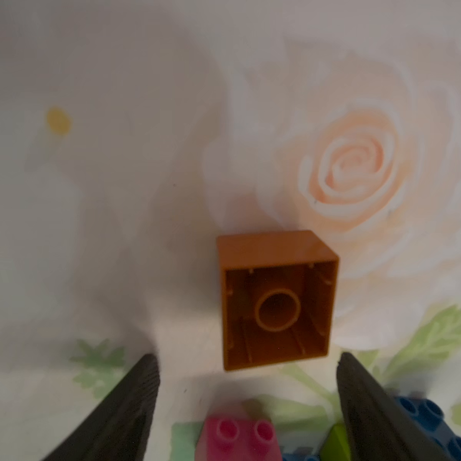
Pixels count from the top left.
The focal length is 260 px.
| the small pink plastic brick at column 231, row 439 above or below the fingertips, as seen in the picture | below |
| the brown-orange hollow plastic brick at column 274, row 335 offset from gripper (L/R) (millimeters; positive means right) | +8 |
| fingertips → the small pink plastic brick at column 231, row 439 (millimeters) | 33 |
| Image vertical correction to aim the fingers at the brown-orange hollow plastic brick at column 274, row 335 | up |
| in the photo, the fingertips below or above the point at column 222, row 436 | above |
